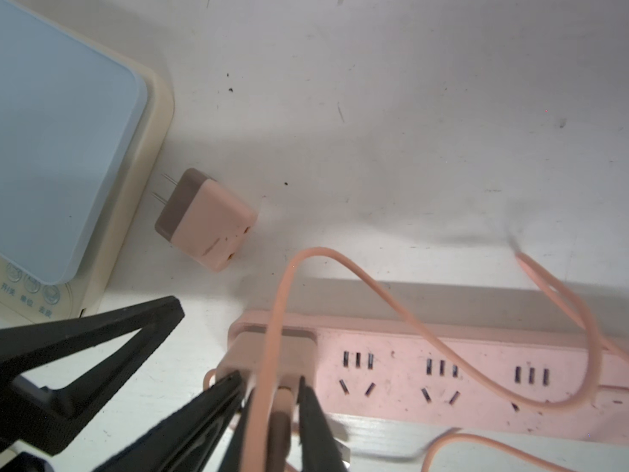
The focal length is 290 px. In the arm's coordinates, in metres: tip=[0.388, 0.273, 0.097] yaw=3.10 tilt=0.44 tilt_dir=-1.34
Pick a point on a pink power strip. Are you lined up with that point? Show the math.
Pink power strip: pixel (486, 367)
Where the gripper would land: (281, 404)
Gap right in the image ≈ 0.097 m
Gap up in the image ≈ -0.011 m (measured in the arm's xy plane; from this camera angle, the point appears above the landing spot)
Image right, in the arm's axes = (cos(yaw), sin(yaw)) = (cos(3.10), sin(3.10)) = (-0.999, 0.042)
Image up, in the arm's axes = (-sin(yaw), cos(yaw)) = (-0.042, -0.999)
Move = gap right · image right + gap up · image up = 0.097 · (-0.999, 0.042) + (-0.011) · (-0.042, -0.999) = (-0.096, 0.015) m
Target = tip + move = (0.388, 0.273) + (-0.096, 0.015) = (0.292, 0.288) m
Length of the move = √((-0.096)² + 0.015²) = 0.097 m
Lined up (within 0.02 m)? 0.097 ≥ 0.02, so no
